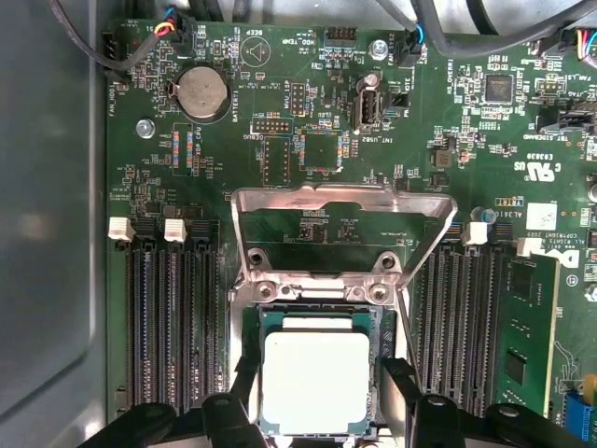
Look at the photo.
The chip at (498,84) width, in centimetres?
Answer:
1.1 cm.
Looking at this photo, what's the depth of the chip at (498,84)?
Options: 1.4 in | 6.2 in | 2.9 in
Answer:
6.2 in
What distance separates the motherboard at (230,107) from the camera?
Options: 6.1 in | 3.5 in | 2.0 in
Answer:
6.1 in
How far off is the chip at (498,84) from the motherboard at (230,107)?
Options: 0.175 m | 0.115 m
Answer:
0.115 m
